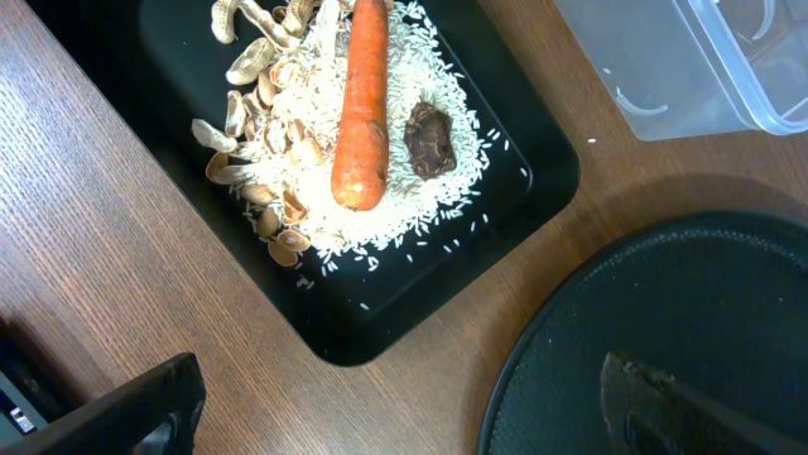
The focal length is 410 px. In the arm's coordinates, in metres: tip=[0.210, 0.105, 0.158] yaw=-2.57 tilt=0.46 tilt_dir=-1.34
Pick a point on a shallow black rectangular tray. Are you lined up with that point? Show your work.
Shallow black rectangular tray: at (144, 48)
Where the gripper would land: (360, 273)
Offset right in the picture: about -0.126 m
Offset up in the picture: about 0.131 m
Picture right, in the arm's axes = (cos(yaw), sin(yaw)) = (cos(-2.57), sin(-2.57)) = (-0.841, -0.541)
Picture up, in the arm's axes = (-sin(yaw), cos(yaw)) = (0.541, -0.841)
Move = offset right * picture right + offset up * picture up = -0.126 * (-0.841, -0.541) + 0.131 * (0.541, -0.841) = (0.177, -0.042) m
Target = tip + move = (0.210, 0.105) + (0.177, -0.042) = (0.387, 0.063) m
Distance to move = sqrt(0.177^2 + (-0.042)^2) = 0.182 m
Lined up (within 0.02 m)? 0.182 >= 0.02, so no
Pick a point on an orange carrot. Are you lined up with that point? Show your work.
Orange carrot: at (362, 143)
Where the gripper would land: (360, 273)
Offset right in the picture: about -0.002 m
Offset up in the picture: about 0.076 m
Picture right, in the arm's axes = (cos(yaw), sin(yaw)) = (cos(-2.57), sin(-2.57)) = (-0.841, -0.541)
Picture up, in the arm's axes = (-sin(yaw), cos(yaw)) = (0.541, -0.841)
Move = offset right * picture right + offset up * picture up = -0.002 * (-0.841, -0.541) + 0.076 * (0.541, -0.841) = (0.043, -0.063) m
Target = tip + move = (0.210, 0.105) + (0.043, -0.063) = (0.253, 0.042) m
Distance to move = sqrt(0.043^2 + (-0.063)^2) = 0.076 m
Lined up (within 0.02 m)? 0.076 >= 0.02, so no
